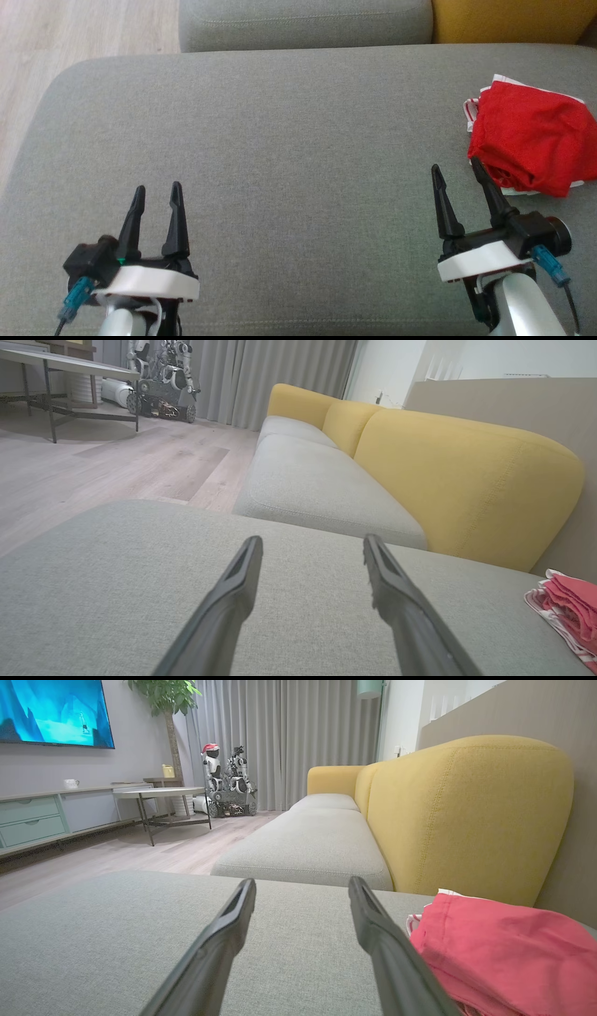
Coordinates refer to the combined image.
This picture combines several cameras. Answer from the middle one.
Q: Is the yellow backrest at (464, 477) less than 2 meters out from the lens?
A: Yes.
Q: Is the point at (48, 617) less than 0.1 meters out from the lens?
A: No.
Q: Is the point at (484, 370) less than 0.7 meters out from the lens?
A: No.
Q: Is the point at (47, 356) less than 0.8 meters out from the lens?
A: No.
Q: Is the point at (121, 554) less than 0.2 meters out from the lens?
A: No.
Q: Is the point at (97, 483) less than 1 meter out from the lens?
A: No.
